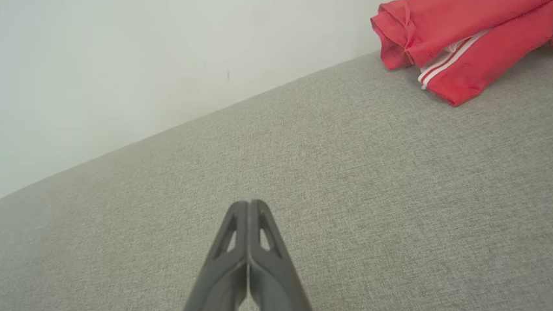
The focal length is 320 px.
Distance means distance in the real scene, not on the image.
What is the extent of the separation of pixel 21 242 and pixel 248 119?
29.9 cm

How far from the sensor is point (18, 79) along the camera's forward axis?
633mm

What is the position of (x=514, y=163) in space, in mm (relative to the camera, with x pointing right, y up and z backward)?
(151, -6, -209)

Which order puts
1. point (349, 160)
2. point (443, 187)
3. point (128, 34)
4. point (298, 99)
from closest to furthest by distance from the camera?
point (443, 187), point (349, 160), point (298, 99), point (128, 34)

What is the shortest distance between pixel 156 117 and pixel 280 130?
0.431 meters

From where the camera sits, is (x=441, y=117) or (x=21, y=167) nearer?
(x=441, y=117)

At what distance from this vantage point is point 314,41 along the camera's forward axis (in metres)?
0.620

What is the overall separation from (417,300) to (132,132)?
0.674 metres

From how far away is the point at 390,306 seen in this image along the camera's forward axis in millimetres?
162

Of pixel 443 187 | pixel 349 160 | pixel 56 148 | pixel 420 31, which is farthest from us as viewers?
pixel 56 148

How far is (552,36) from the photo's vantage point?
26.0 cm

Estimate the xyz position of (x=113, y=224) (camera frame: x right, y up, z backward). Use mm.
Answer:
(-158, -66, -296)

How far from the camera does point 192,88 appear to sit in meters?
0.656

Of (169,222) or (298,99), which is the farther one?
(298,99)

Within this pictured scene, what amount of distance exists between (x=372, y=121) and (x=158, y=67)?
18.88 inches

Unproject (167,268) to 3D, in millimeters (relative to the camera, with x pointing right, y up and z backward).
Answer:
(-81, -84, -228)

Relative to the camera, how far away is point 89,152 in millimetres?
716

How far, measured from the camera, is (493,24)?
0.915 feet

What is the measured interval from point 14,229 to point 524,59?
1.903ft

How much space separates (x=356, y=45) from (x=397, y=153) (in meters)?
0.426

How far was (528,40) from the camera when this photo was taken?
26.2 centimetres

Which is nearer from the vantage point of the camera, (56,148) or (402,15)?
(402,15)

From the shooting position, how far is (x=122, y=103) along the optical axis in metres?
0.666
